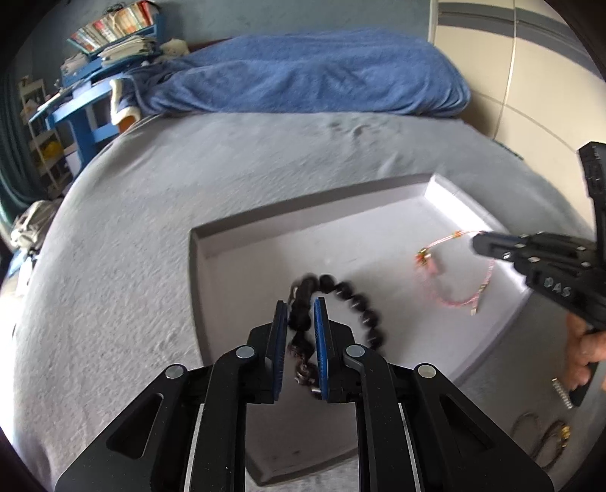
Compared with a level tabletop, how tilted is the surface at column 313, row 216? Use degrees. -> 81
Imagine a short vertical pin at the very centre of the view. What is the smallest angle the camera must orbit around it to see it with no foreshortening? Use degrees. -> 46
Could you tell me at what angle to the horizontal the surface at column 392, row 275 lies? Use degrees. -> 1
